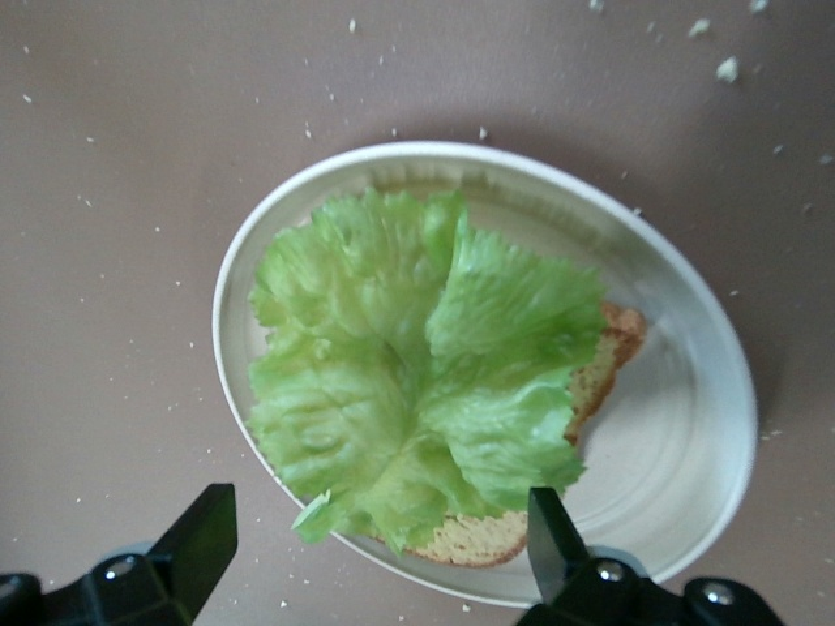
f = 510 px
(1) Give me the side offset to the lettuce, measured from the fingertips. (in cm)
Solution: 1.2 centimeters to the right
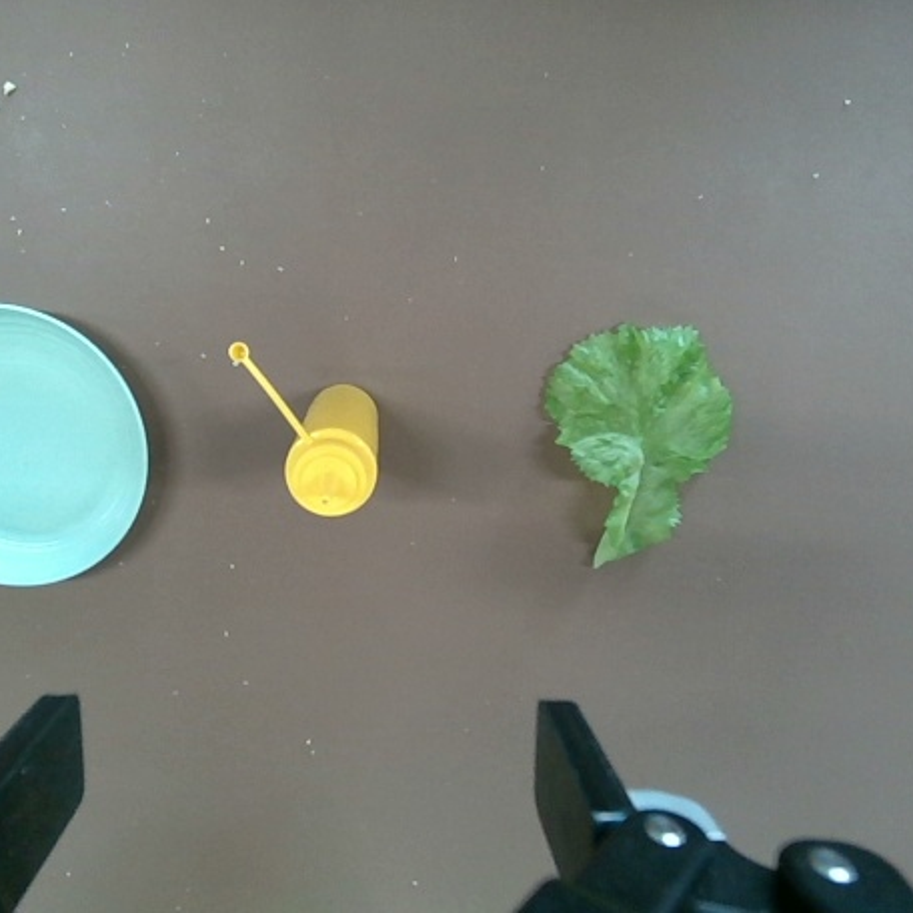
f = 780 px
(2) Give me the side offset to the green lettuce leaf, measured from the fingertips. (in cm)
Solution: 19.4 centimeters to the right
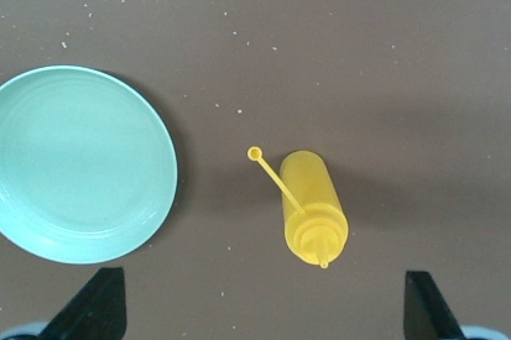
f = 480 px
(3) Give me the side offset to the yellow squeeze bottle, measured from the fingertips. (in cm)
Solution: 2.3 centimeters to the right
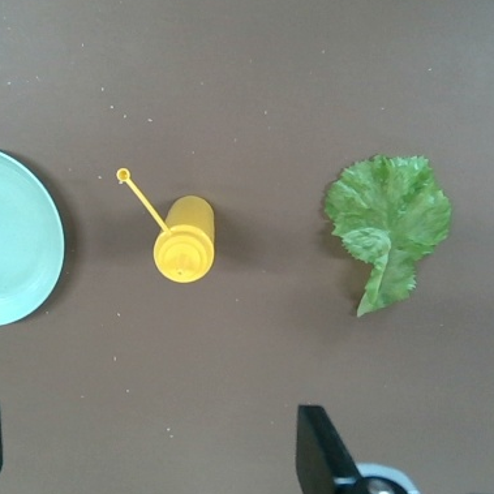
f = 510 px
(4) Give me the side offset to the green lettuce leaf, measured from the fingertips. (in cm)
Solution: 21.6 centimeters to the right
